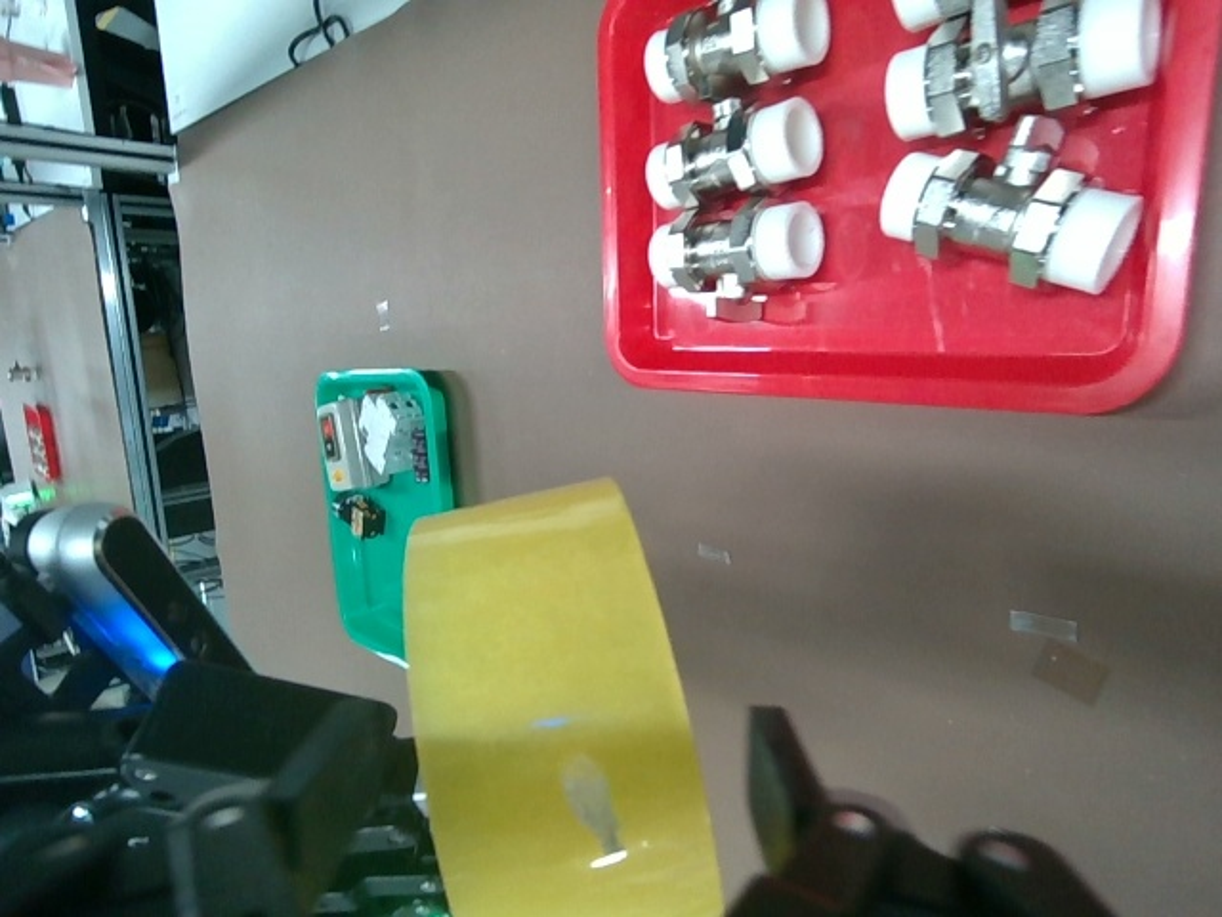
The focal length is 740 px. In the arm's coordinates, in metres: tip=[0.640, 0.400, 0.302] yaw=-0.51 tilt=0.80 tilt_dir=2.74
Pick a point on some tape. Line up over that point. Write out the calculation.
Tape: at (548, 711)
Where the gripper would land: (567, 730)
Offset right in the picture ~ 0.000 m
Offset up in the picture ~ 0.006 m
Picture right, in the arm's axes = (cos(yaw), sin(yaw)) = (cos(-0.51), sin(-0.51)) = (0.873, -0.488)
Picture up, in the arm's axes = (-sin(yaw), cos(yaw)) = (0.488, 0.873)
Move = offset right * picture right + offset up * picture up = 0.000 * (0.873, -0.488) + 0.006 * (0.488, 0.873) = (0.003, 0.005) m
Target = tip + move = (0.640, 0.400) + (0.003, 0.005) = (0.643, 0.405) m
Length of the move = sqrt(0.003**2 + 0.005**2) = 0.006 m
Lined up already (within 0.02 m)? 0.006 < 0.02, so yes
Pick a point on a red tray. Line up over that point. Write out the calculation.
Red tray: at (888, 325)
Where the gripper would land: (567, 730)
Offset right in the picture ~ -0.067 m, after correcting for the viewing angle (in raw pixels, the point is right of the landing spot)
Offset up in the picture ~ 0.084 m
Picture right, in the arm's axes = (cos(yaw), sin(yaw)) = (cos(-0.51), sin(-0.51)) = (0.873, -0.488)
Picture up, in the arm's axes = (-sin(yaw), cos(yaw)) = (0.488, 0.873)
Move = offset right * picture right + offset up * picture up = -0.067 * (0.873, -0.488) + 0.084 * (0.488, 0.873) = (-0.017, 0.106) m
Target = tip + move = (0.640, 0.400) + (-0.017, 0.106) = (0.623, 0.506) m
Length of the move = sqrt((-0.017)**2 + 0.106**2) = 0.107 m
Lined up already (within 0.02 m)? 0.107 >= 0.02, so no
